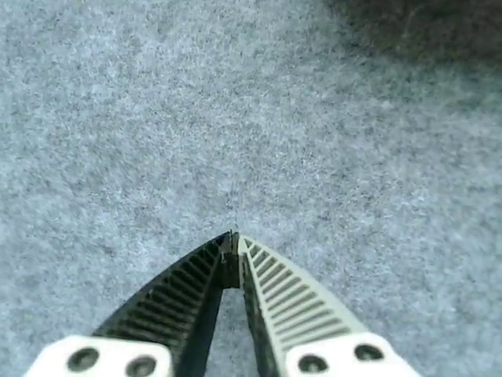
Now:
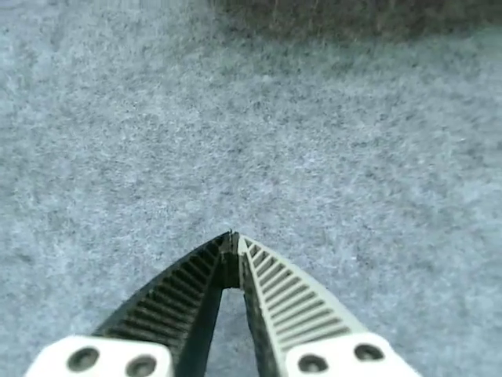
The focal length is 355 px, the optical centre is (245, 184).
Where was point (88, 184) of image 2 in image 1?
[180, 189]
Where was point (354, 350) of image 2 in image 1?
on the gripper
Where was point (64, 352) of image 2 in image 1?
on the gripper
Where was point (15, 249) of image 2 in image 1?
[100, 240]
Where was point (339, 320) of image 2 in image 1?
on the gripper
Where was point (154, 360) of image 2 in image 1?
on the gripper
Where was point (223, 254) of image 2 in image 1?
on the gripper
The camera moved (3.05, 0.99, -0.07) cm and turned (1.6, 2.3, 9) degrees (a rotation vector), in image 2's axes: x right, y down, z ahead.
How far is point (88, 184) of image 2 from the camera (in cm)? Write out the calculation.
In image 1: (180, 189)
Lens distortion: small
Without the rotation = (180, 189) rotated by (-1.6, -2.3, -9) degrees = (168, 210)
Shift in x = 168 − 88 = 80 px
Pixels from centre = 168 − 245 = -77 px
Depth = (focal length × move right − pixels from centre × move ahead) / shift = (355 × 3.05 − (-77) × (-0.07)) / 80 = (1082.75 − 5.39) / 80 = 1077.36 / 80 = 13.5 cm
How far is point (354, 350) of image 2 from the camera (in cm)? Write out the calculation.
In image 1: it moves with the camera, so can't triangulate
Depth by eye ≈ 7.3 cm
